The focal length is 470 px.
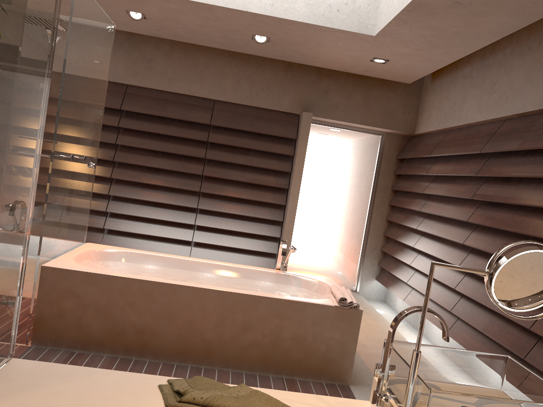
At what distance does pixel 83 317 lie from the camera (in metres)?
2.86

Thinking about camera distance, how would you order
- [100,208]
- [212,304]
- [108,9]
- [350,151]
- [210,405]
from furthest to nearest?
[350,151] → [100,208] → [108,9] → [212,304] → [210,405]

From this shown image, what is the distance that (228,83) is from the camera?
208 inches

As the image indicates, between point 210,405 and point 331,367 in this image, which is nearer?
point 210,405

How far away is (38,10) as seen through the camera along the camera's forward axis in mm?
1181

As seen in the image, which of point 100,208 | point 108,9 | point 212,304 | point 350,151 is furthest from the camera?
point 350,151

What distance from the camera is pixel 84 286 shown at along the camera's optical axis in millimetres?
2852

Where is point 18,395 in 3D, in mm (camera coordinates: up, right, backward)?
(-479, -632, -1174)

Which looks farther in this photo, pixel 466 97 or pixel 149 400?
pixel 466 97

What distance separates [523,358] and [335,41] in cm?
284

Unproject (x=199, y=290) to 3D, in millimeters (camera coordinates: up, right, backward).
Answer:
(-540, -445, -2909)

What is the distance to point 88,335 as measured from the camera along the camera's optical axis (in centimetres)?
288

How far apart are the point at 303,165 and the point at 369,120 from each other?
0.99 meters

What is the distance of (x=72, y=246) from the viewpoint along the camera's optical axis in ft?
11.2

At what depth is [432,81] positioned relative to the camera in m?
5.20

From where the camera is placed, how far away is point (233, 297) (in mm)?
2930

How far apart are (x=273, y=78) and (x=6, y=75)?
4429 mm

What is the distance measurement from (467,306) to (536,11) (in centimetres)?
216

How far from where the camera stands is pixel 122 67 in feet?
17.0

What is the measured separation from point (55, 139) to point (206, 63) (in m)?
2.79

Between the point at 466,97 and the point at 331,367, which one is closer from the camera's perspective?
the point at 331,367

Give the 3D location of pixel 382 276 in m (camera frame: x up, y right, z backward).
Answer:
(-0.88, 1.34, -5.70)

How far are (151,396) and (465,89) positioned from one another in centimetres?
409
